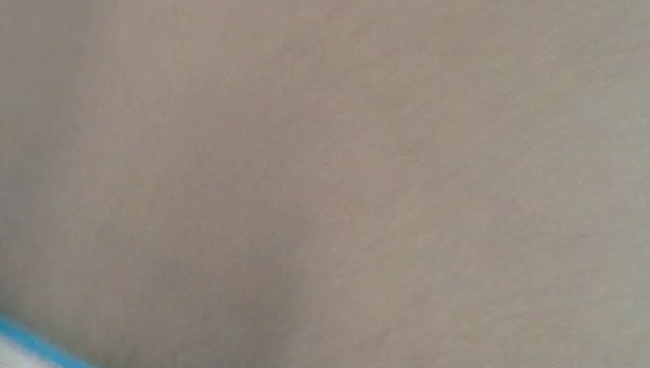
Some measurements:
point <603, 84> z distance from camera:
0.194 m
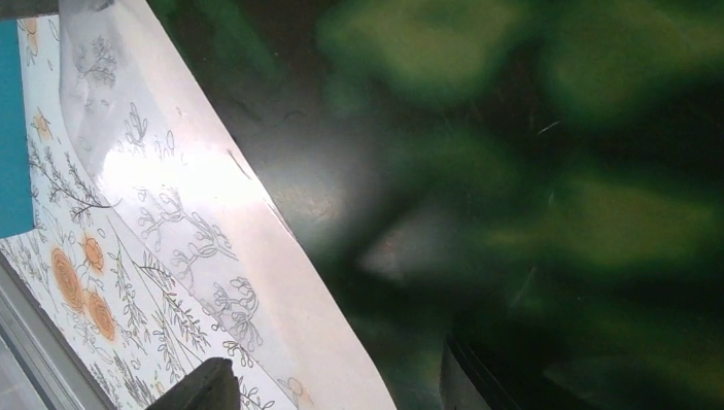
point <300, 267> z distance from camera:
0.118 m
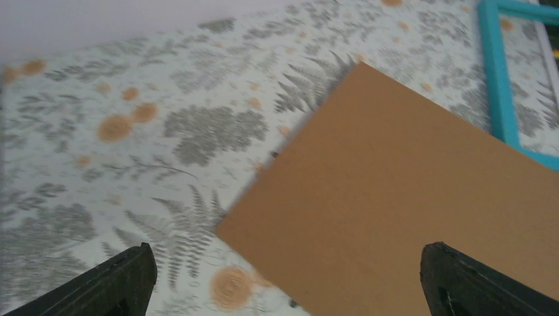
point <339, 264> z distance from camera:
0.297 m
